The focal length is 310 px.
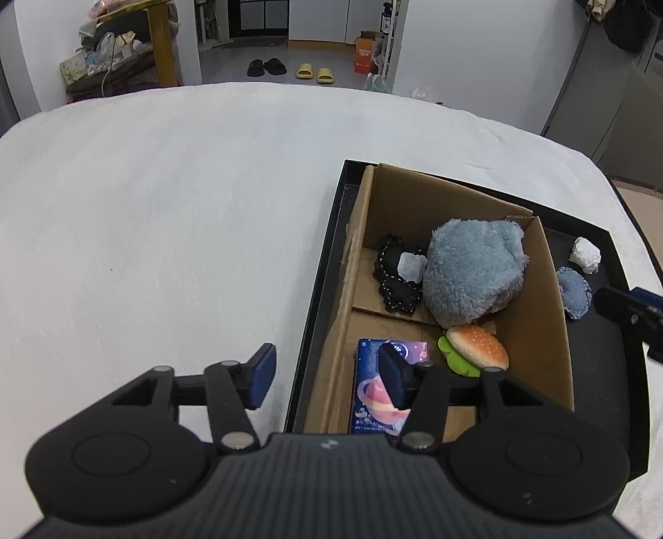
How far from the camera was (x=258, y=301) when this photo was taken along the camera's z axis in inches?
9.68

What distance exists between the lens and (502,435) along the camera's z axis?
0.176 ft

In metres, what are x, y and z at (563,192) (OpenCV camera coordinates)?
(0.386, -0.133, 0.384)

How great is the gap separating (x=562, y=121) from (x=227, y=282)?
5.307 ft

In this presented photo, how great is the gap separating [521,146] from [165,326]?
0.606 m

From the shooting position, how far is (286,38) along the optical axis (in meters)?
2.087

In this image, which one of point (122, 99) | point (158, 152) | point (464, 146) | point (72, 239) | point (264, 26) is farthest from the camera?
point (264, 26)

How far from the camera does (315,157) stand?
36.9cm

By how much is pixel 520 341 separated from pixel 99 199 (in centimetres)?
47.4

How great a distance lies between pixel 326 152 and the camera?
37.9 cm

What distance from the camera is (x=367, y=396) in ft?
0.572

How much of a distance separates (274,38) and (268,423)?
2.921m

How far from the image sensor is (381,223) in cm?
23.9

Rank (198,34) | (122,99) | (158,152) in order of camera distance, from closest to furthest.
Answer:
(158,152), (122,99), (198,34)

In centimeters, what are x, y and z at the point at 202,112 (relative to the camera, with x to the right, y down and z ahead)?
(-21.3, -27.5, 44.3)

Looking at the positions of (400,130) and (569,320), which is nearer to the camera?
(569,320)

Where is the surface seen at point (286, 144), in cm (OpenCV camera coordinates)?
(-5.4, -17.3, 38.6)

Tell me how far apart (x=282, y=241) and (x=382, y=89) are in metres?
1.229

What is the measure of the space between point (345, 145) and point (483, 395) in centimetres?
37.8

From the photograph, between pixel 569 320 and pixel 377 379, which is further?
pixel 569 320

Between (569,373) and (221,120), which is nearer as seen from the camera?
(569,373)

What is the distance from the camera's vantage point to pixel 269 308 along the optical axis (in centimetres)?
24.3

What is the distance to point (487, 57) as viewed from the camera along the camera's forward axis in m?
0.970
